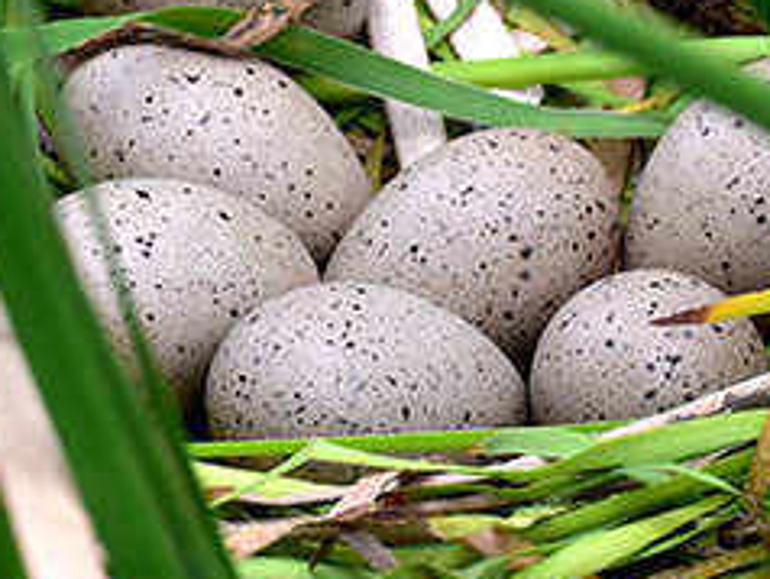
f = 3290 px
distance from the spot at pixel (179, 253) to the speckled egg at (357, 370) is roughly four centimetres
By my estimate, the spot at pixel (596, 383) is fifty-one centimetres from the camera.
From the viewpoint of this photo, the clutch of egg at (360, 260) is fifty-six centimetres away.
The distance between the camera and the speckled egg at (357, 370) comes out to fifty centimetres.
Seen from the camera, the spot at pixel (179, 253) lies at a depth of fifty-three centimetres.
